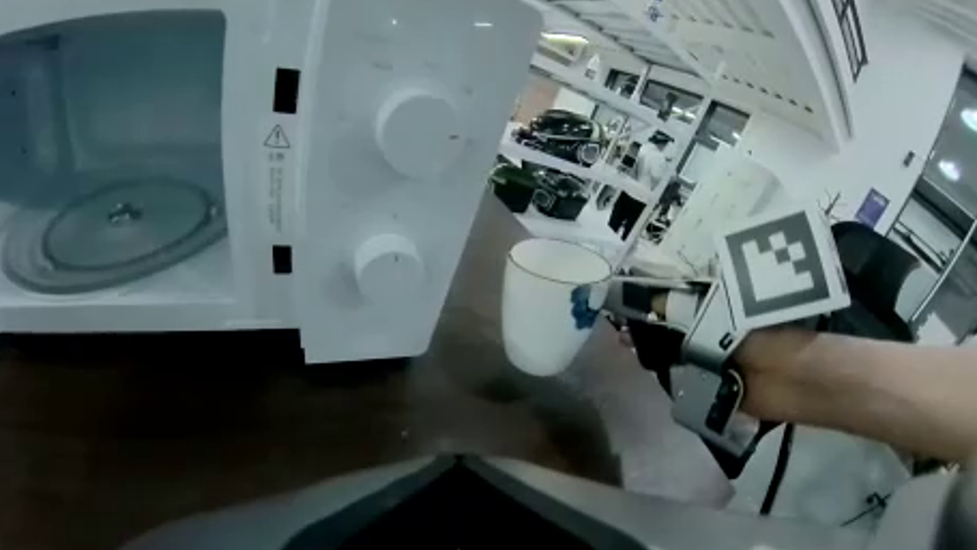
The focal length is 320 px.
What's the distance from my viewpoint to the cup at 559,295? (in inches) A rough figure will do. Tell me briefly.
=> The cup at 559,295 sits 9 inches from the camera.
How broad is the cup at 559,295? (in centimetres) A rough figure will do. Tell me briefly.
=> Width-wise, the cup at 559,295 comes in at 8 centimetres.
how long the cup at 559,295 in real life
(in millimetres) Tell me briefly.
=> In the real world, the longest dimension of the cup at 559,295 is about 127 millimetres.
